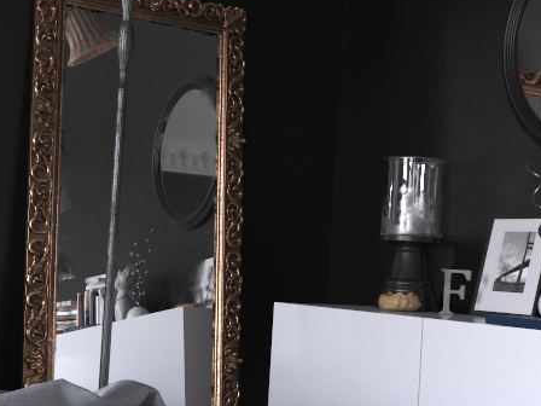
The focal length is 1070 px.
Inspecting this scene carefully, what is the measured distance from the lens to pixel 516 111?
13.7 ft

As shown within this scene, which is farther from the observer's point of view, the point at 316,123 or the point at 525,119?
the point at 316,123

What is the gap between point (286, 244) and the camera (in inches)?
199

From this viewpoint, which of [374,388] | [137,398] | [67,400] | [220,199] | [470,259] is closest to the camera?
[67,400]

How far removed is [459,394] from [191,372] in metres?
1.50

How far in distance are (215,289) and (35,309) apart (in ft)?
2.72

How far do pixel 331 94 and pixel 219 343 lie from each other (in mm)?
1375

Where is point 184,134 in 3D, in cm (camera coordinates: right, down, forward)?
(-38, -30, 469)

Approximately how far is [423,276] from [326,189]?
0.98 m

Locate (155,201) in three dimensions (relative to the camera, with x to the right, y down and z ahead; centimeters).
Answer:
(-49, -1, 458)

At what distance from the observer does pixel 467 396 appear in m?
3.39

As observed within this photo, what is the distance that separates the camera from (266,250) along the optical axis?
16.4ft

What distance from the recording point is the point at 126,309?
445cm

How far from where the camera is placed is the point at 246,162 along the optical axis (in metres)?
4.95

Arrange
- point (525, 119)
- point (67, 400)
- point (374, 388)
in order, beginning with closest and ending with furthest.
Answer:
point (67, 400)
point (374, 388)
point (525, 119)

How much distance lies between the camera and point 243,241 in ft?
16.2

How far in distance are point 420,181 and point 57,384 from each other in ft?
8.34

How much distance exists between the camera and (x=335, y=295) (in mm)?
5135

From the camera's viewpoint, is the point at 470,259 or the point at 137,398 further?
the point at 470,259

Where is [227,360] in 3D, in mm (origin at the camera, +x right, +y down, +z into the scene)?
(-187, 690, 4669)

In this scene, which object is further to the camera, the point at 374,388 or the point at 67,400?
the point at 374,388

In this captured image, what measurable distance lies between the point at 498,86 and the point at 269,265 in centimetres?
138

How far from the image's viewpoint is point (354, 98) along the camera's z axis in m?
5.14
